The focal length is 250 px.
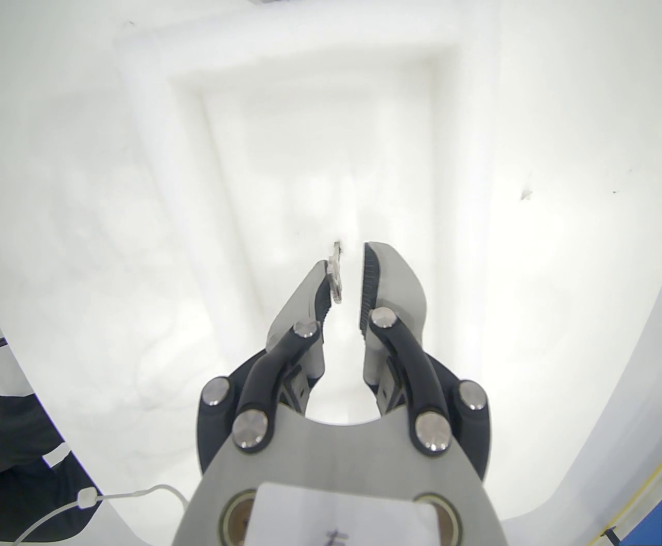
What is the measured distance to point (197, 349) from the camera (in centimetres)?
18.9

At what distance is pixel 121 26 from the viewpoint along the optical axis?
0.388ft

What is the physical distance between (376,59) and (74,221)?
207mm

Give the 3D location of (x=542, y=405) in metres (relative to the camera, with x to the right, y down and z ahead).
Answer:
(0.207, 0.139, 0.227)

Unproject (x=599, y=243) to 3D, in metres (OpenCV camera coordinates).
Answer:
(0.200, -0.014, 0.171)

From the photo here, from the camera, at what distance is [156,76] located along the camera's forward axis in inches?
5.04

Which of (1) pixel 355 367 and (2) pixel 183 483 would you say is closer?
(1) pixel 355 367

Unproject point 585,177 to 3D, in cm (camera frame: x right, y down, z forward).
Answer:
(17.1, -5.8, 15.5)

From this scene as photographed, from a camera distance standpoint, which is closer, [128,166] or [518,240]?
[128,166]

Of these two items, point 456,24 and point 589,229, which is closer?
point 456,24

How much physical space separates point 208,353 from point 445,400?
7.12 inches

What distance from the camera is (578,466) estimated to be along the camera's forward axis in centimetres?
26.4

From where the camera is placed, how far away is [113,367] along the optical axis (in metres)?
0.192

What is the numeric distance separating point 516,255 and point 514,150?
0.235 ft

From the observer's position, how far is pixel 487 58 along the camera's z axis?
0.391 feet

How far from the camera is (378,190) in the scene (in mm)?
143

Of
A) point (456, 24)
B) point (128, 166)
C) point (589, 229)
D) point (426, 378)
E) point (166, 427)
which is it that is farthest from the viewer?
point (166, 427)

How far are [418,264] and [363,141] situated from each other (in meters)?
0.083

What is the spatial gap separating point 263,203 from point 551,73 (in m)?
0.189

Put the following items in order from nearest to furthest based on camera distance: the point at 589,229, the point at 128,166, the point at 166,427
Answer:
1. the point at 128,166
2. the point at 589,229
3. the point at 166,427

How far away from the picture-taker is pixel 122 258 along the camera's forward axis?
0.162 meters

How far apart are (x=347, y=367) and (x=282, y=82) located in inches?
7.46

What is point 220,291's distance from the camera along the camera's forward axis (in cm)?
17.3
